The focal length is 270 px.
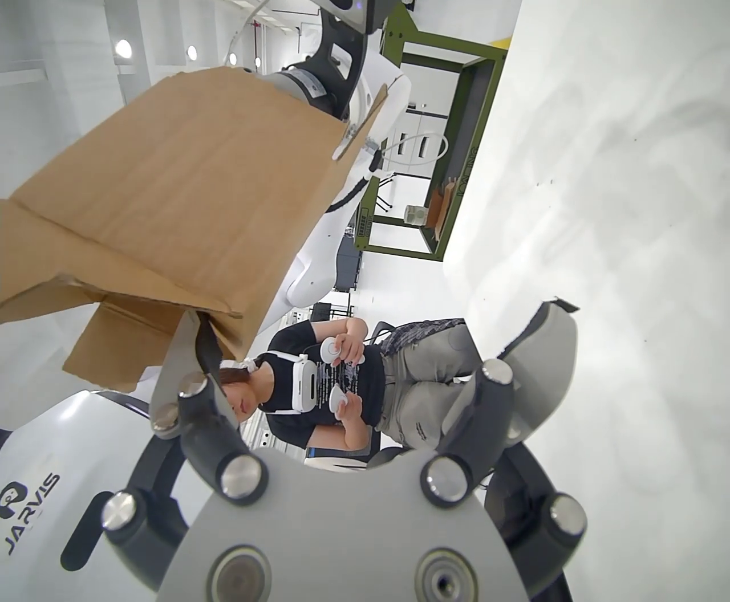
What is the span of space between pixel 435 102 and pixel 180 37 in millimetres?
4988

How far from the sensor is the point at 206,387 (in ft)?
0.252

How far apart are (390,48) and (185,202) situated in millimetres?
885

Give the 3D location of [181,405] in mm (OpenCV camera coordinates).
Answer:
(-47, 32, 73)

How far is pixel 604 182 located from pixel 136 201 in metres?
0.322

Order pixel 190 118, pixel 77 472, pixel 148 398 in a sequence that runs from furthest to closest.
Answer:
pixel 148 398 > pixel 77 472 > pixel 190 118

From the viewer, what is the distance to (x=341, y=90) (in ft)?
0.622

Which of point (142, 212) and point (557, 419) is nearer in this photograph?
point (142, 212)

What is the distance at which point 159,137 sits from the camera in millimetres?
95

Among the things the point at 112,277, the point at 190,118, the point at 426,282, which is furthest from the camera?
the point at 426,282

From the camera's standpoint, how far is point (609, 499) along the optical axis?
0.184 m

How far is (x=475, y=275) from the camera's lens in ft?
1.463

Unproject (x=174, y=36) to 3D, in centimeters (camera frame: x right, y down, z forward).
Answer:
(-271.7, -389.2, 389.8)

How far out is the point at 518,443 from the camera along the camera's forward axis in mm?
79

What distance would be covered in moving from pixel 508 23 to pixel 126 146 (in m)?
2.106

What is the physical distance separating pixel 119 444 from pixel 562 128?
1.962ft

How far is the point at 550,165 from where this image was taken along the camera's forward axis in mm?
284

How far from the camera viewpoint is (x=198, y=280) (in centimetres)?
8.2

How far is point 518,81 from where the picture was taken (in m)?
0.344

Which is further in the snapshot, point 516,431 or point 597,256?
point 597,256

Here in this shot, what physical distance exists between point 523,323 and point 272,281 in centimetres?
32.2

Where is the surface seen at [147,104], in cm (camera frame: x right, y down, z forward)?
(-7.7, -7.0, 9.8)

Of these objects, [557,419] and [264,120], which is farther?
[557,419]
